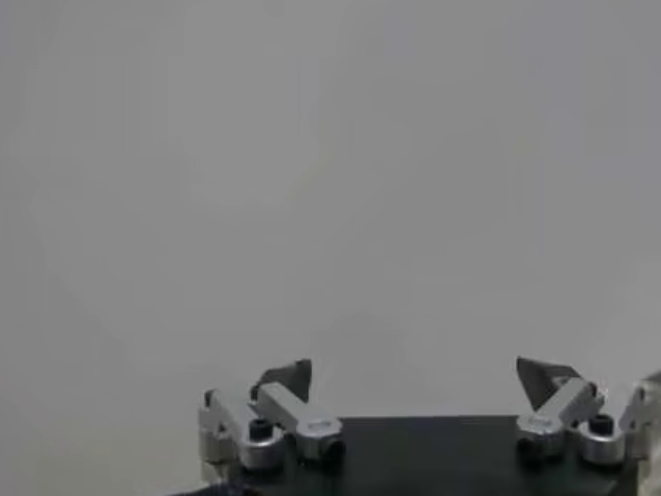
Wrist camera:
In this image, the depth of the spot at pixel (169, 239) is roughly 23.6 inches.
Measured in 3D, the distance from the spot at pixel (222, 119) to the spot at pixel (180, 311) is 8.8 inches.
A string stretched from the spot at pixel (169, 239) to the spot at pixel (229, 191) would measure 3.4 inches.
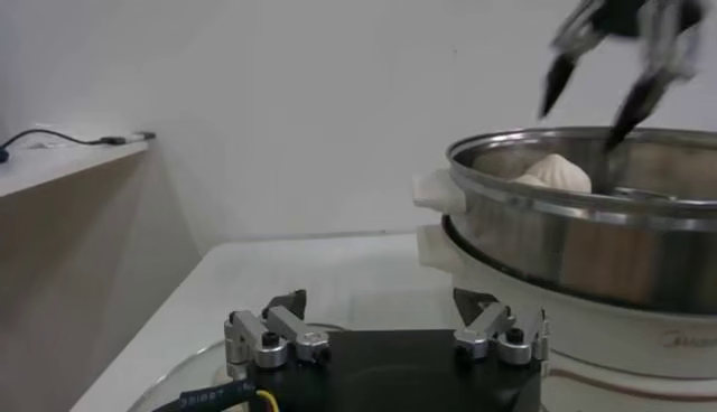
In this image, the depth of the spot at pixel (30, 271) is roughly 29.8 inches.
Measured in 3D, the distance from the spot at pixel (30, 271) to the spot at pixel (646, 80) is 41.2 inches.
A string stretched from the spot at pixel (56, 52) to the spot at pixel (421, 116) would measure 25.0 inches.
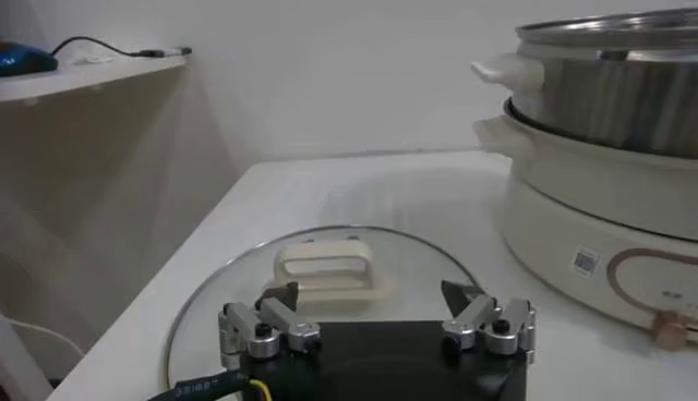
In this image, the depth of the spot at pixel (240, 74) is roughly 25.6 inches.
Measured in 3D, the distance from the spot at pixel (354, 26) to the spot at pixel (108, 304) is 36.5 inches.
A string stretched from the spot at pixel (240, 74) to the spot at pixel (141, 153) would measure 11.0 inches.
